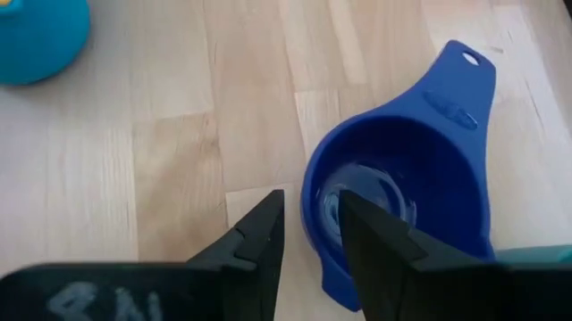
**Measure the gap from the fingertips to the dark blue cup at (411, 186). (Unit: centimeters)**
6.5 centimeters

